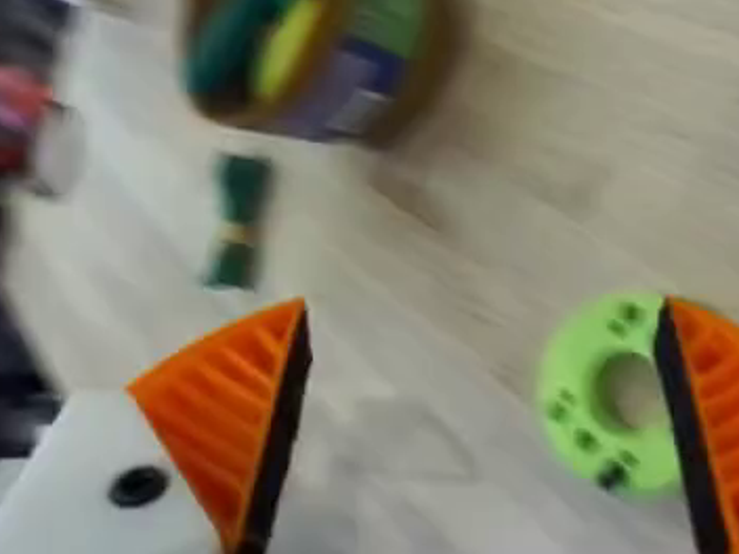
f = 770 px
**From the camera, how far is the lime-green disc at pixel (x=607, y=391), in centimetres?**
About 34.1 centimetres.

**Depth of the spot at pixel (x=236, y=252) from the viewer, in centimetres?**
About 56.4 centimetres.

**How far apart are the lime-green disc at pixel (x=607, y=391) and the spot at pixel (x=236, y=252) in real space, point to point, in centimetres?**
About 30.9 centimetres.

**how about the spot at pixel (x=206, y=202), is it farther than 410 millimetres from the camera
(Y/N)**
Y.

